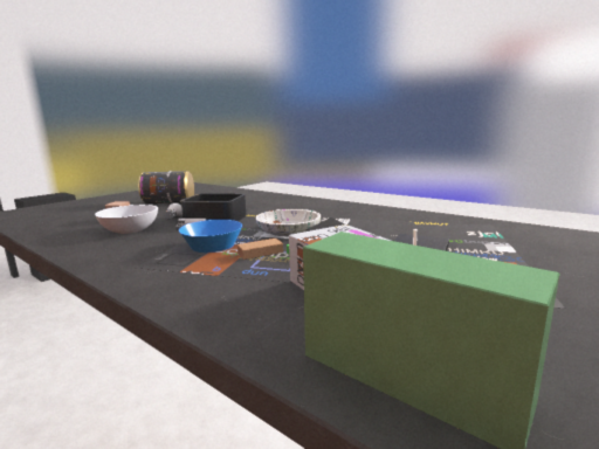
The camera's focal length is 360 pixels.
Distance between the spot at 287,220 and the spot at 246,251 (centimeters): 18.2
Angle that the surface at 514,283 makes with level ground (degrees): 0
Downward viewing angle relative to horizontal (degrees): 15
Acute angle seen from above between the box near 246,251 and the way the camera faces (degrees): 65
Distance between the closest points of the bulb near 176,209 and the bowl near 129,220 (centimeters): 2.2
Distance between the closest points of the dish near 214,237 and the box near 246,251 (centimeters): 1.9
